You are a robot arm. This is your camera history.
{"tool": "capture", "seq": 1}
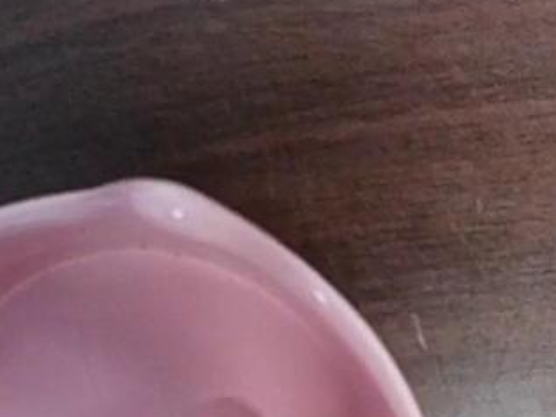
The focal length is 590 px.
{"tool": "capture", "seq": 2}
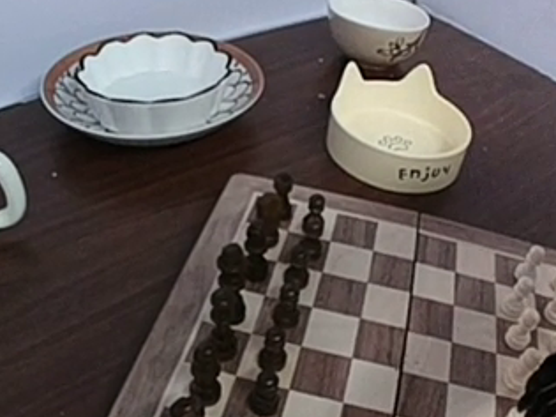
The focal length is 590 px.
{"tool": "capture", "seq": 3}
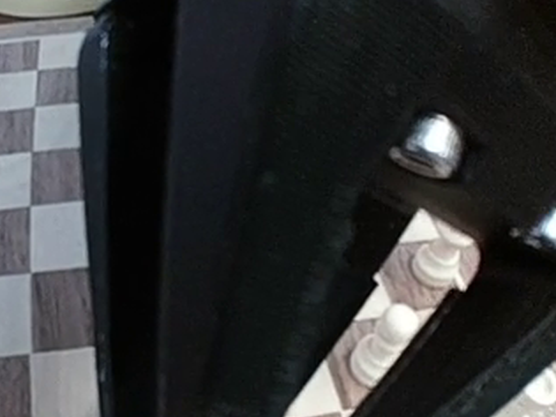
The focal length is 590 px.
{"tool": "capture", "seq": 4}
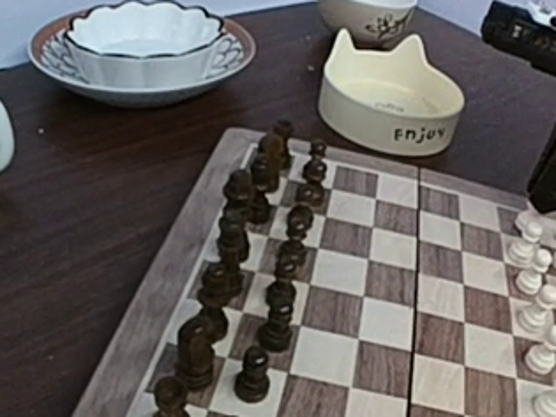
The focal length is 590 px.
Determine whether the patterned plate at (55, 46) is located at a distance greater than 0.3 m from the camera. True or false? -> true
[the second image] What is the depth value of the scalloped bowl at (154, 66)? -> The picture puts the scalloped bowl at (154, 66) at a depth of 0.569 m.
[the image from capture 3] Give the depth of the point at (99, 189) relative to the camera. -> Looking through the camera, the point at (99, 189) is about 0.079 m away.
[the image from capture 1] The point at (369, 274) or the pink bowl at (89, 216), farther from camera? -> Of the two, the point at (369, 274) and the pink bowl at (89, 216), the farther is the point at (369, 274).
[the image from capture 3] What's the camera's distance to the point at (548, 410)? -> The distance from the camera to the point at (548, 410) is 0.176 m.
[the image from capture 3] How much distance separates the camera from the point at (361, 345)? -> The camera sees the point at (361, 345) at a depth of 0.176 m.
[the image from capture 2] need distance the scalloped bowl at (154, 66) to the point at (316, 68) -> The distance of the scalloped bowl at (154, 66) from the point at (316, 68) is about 0.187 m.
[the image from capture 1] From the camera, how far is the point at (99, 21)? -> From the look of it, the point at (99, 21) is 0.137 m from the camera.
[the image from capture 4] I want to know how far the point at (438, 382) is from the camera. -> The point at (438, 382) lies at roughly 0.275 m from the camera.
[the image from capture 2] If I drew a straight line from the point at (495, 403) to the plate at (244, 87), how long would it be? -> Between the point at (495, 403) and the plate at (244, 87), the distance is 0.354 m.
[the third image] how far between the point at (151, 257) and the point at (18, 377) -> Going straight from the point at (151, 257) to the point at (18, 377) covers 0.098 m.
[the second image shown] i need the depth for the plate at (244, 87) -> The plate at (244, 87) is at a depth of 0.541 m.
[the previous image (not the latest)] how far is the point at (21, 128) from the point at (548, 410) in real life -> In the real scene, the point at (548, 410) and the point at (21, 128) are separated by 0.226 m, point to point.
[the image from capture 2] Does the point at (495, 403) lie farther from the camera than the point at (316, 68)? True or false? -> false
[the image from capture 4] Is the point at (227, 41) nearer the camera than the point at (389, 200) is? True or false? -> false
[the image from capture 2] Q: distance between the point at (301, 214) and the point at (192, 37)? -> The distance separating the point at (301, 214) and the point at (192, 37) is roughly 0.245 m.
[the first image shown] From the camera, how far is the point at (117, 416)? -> The distance from the camera to the point at (117, 416) is 0.125 m.
